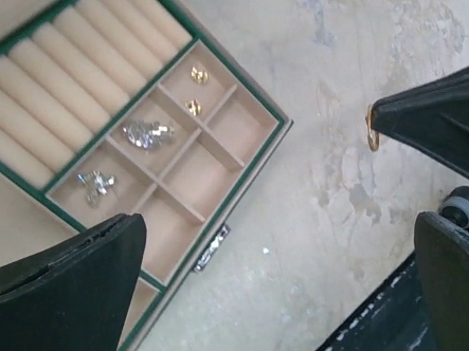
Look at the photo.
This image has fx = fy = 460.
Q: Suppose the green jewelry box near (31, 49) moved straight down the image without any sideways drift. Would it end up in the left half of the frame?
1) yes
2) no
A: 1
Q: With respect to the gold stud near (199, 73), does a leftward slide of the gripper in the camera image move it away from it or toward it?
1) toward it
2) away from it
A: 1
